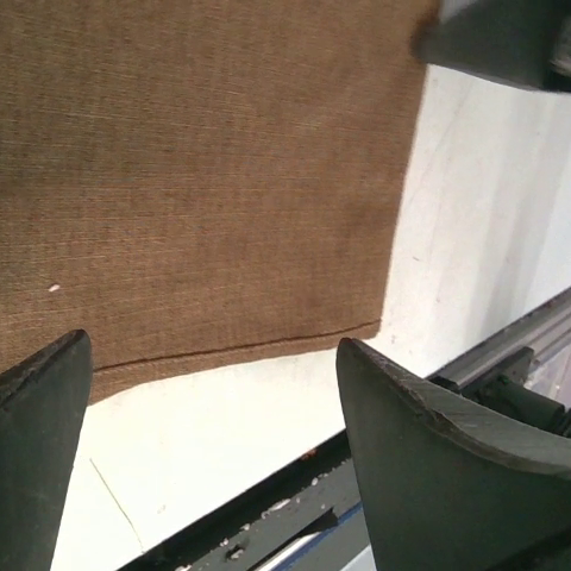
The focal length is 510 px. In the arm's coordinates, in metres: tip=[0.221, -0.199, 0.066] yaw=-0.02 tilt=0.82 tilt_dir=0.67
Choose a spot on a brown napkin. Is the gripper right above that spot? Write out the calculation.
Brown napkin: pixel (152, 148)
Spot straight below the gripper: (112, 289)
Offset right in the picture ≈ 0.019 m
Offset up in the picture ≈ 0.049 m
Picture right, in the arm's axes = (cos(yaw), sin(yaw)) = (cos(-0.02), sin(-0.02)) = (1.000, -0.020)
Picture up, in the arm's axes = (-sin(yaw), cos(yaw)) = (0.020, 1.000)
Move = offset right * picture right + offset up * picture up = 0.019 * (1.000, -0.020) + 0.049 * (0.020, 1.000) = (0.020, 0.049) m
New position = tip + move = (0.221, -0.199) + (0.020, 0.049) = (0.241, -0.150) m
Distance to move = sqrt(0.020^2 + 0.049^2) = 0.053 m
Lined up (within 0.02 m)? 0.053 >= 0.02, so no
